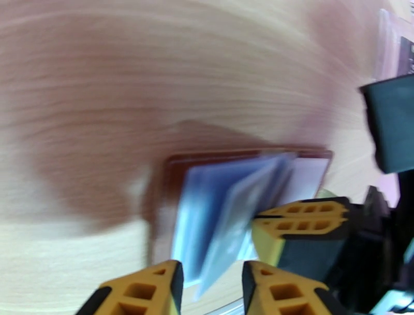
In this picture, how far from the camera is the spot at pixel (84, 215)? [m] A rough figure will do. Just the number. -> 0.08
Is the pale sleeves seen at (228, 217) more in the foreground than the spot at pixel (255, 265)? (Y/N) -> N.
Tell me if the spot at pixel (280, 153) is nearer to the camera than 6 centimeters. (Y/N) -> N.
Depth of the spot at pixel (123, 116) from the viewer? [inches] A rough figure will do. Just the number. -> 3
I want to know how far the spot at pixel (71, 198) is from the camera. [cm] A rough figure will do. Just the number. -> 8
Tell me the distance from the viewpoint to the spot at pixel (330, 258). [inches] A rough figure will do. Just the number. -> 4
